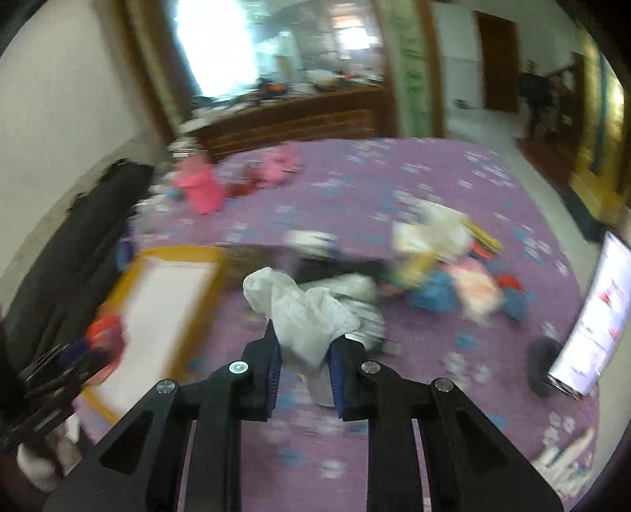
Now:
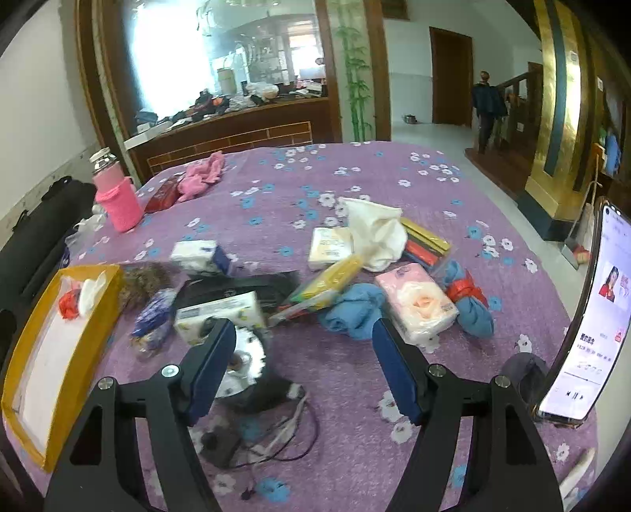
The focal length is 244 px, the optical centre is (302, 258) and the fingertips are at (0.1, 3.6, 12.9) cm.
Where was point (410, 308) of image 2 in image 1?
[471, 294]
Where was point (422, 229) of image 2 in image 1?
[480, 229]
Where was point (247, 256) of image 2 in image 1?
[341, 243]
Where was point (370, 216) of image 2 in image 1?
[441, 218]
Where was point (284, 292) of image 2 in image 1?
[379, 274]
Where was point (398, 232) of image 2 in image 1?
[462, 233]
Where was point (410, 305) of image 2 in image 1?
[472, 291]
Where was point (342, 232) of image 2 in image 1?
[418, 228]
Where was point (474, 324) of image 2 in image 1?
[515, 310]
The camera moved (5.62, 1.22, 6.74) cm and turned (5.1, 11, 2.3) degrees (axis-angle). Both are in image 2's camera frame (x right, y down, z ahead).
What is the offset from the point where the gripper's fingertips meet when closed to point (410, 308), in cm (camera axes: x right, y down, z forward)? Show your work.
Match in image 1: (471, 294)
Lens distortion: too large to triangulate
Depth by eye ≈ 19.4 cm
Right of the camera ≈ 9.3 cm
Down from the camera ≈ 4.4 cm
From the fingertips = (right, down, depth) - fingertips = (9.3, 4.4, 19.4) - (0.1, 3.6, 12.9) = (9.2, 0.8, 6.5) cm
Between the fingers? no
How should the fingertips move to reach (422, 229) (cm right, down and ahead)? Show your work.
Match in image 1: (480, 229)
Lens distortion: too large to triangulate
Depth by eye ≈ 27.9 cm
Right of the camera ≈ 15.1 cm
Down from the camera ≈ -3.7 cm
From the fingertips = (right, down, depth) - fingertips = (15.1, -3.7, 27.9) - (0.1, 3.6, 12.9) = (15.0, -7.3, 15.0) cm
Between the fingers? no
